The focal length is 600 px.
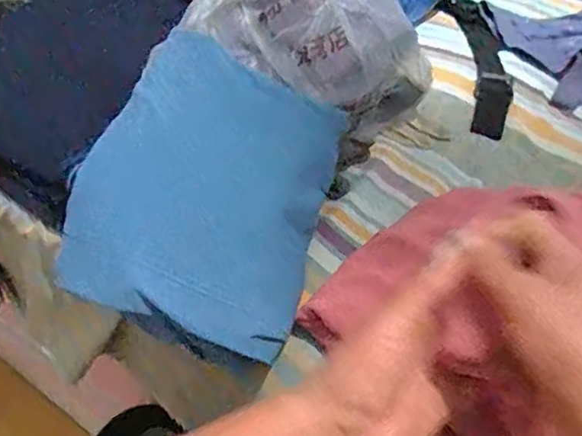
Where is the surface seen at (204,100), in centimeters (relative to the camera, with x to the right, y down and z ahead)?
(-8.0, -10.8, 55.5)

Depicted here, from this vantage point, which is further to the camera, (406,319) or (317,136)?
(317,136)

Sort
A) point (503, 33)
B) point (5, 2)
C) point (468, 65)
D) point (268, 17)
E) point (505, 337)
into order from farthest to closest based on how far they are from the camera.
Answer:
point (503, 33)
point (468, 65)
point (5, 2)
point (268, 17)
point (505, 337)

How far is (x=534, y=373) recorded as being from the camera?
31.0cm

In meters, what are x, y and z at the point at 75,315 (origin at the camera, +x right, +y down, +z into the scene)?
(-0.253, 0.114, 0.704)

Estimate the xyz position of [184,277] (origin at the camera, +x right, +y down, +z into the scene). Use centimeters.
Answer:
(-8.4, 4.7, 47.4)

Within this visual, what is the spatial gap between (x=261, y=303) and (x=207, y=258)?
0.191 feet

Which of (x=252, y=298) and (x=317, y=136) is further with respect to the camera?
(x=317, y=136)

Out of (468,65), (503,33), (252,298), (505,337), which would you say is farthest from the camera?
(503,33)

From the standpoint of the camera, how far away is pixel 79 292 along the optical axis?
473 mm

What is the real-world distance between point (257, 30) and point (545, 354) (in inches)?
17.67

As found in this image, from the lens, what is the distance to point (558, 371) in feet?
0.993

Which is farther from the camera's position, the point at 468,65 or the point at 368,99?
the point at 468,65

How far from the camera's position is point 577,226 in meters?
0.422

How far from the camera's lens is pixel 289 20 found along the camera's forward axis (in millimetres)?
603

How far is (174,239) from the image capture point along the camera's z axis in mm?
490

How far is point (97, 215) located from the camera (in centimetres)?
49.2

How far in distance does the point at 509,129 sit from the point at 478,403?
441mm

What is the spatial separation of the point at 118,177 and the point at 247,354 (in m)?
0.183

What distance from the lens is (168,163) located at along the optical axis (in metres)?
0.518

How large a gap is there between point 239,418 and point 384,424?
0.261 feet

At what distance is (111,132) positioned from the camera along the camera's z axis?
1.710 ft

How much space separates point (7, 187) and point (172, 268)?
0.810 feet
